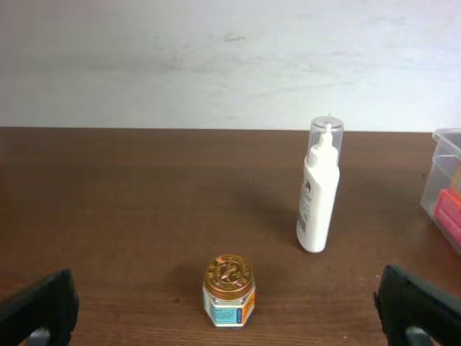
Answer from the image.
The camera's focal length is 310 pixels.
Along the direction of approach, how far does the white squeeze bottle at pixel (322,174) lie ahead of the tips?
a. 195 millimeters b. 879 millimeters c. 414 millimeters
a. 195 millimeters
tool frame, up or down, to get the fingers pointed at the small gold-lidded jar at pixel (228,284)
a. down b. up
a. down
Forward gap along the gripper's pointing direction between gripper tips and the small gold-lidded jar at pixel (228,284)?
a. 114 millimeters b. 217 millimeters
a. 114 millimeters
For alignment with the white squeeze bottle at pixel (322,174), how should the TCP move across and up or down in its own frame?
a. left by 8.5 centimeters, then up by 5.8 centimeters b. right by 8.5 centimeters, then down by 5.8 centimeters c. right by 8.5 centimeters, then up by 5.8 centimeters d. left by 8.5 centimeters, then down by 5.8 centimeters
b. right by 8.5 centimeters, then down by 5.8 centimeters
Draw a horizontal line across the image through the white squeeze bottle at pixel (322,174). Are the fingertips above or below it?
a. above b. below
b. below
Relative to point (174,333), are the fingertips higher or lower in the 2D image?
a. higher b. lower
a. higher
